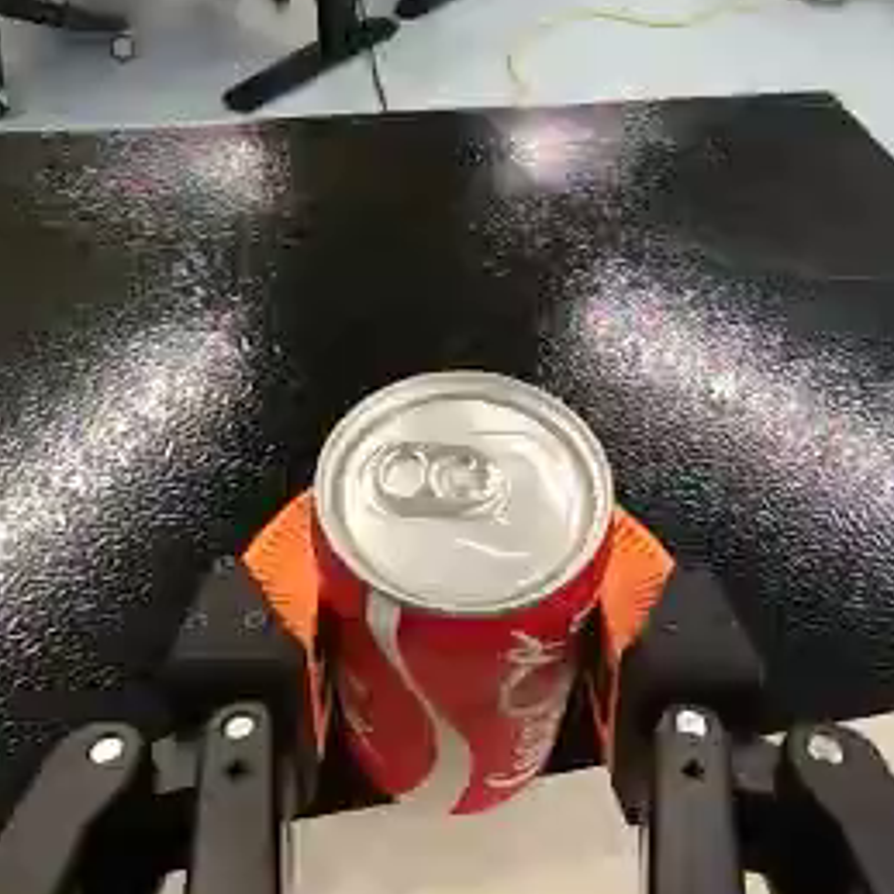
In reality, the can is 0.050 m wide.
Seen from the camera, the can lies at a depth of 0.154 m.
